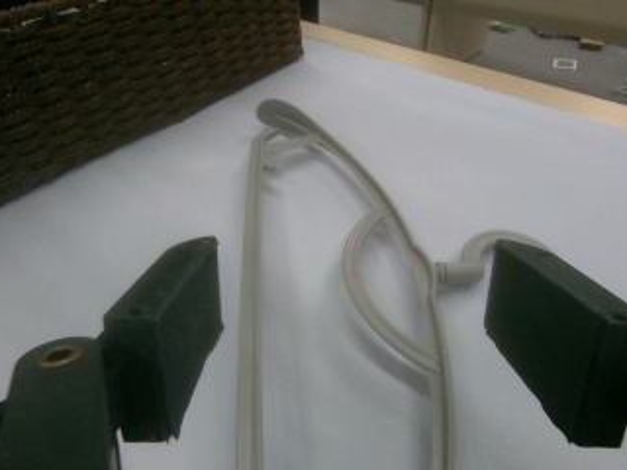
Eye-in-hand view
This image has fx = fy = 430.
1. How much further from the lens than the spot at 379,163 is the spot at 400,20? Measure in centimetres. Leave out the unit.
203.1
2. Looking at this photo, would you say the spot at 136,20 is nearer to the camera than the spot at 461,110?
Yep.
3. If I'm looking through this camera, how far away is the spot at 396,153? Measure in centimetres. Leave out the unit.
35.3
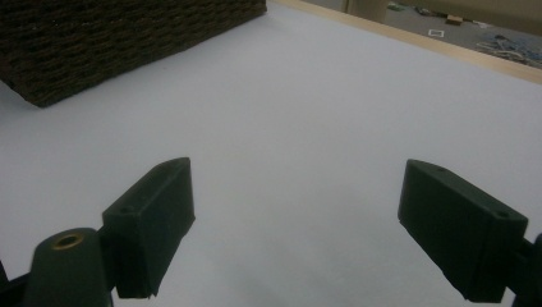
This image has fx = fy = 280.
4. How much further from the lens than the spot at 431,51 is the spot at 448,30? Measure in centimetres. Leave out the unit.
150.3
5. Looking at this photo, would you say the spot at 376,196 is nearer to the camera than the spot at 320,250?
Nope.
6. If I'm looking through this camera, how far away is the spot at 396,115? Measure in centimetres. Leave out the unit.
28.9
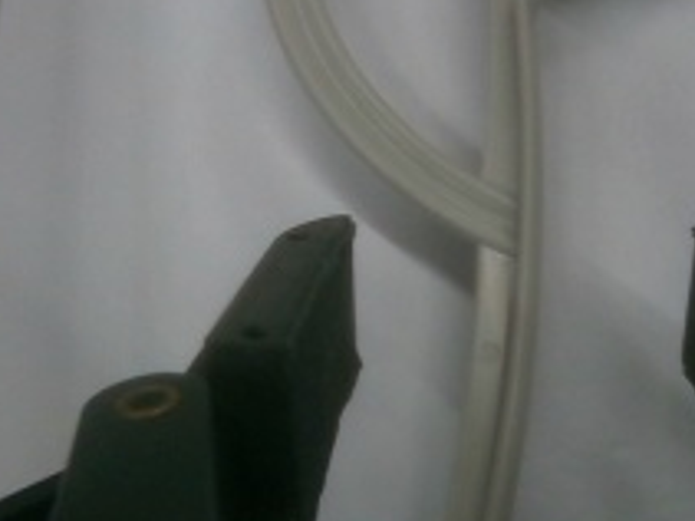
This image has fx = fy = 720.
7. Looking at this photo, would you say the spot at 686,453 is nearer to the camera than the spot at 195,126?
Yep.
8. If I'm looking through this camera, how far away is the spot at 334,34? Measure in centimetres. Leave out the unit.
12.5
